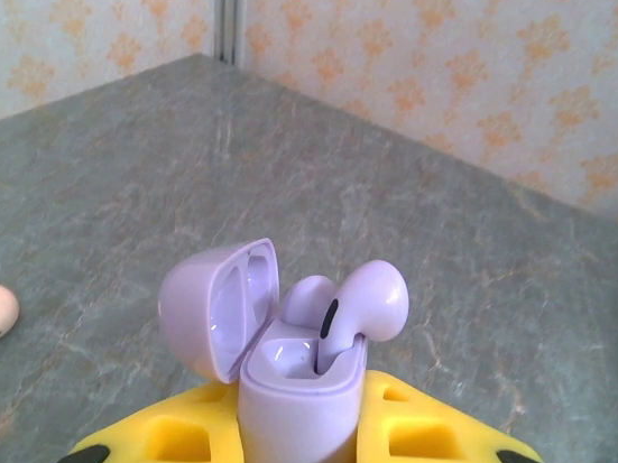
(1) distance camera the surface at (429, 128)
Solution: 67.6 centimeters
(2) Quick one: depth of the surface at (46, 93)?
Solution: 56.1 centimeters
(3) Give me the depth of the surface at (411, 221).
Solution: 49.3 centimeters
(4) Let me know the depth of the surface at (93, 420).
Solution: 28.0 centimeters
(5) what is distance of the surface at (423, 211) to the camera
Solution: 51.2 centimeters
(6) quick q: the surface at (261, 145) under 100 centimeters from the cam? Yes or no?
Solution: yes
(7) Could you estimate how far the surface at (519, 74) is from the camera?
Solution: 57.3 centimeters
